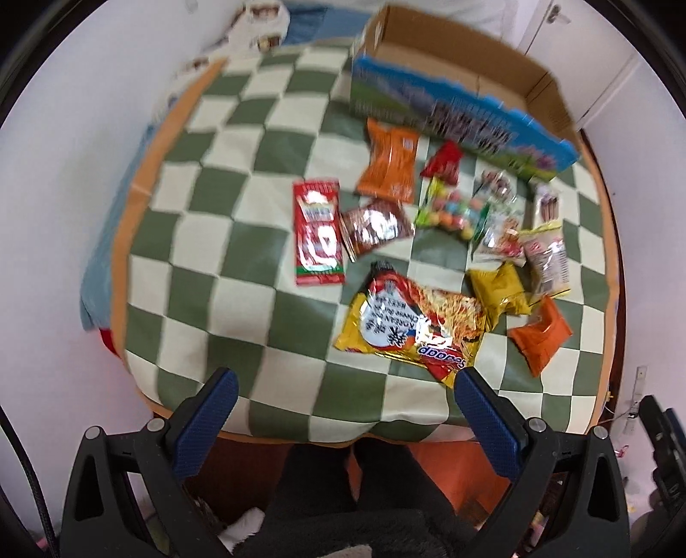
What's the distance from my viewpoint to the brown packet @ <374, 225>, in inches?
11.0 in

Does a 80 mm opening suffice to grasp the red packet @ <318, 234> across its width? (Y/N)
Y

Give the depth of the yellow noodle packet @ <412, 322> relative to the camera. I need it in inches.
11.0 in

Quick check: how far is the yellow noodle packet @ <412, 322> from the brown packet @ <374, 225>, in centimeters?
11.3 cm

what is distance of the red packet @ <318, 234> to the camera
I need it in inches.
10.9 in

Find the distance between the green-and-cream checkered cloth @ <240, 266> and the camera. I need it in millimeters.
271 mm

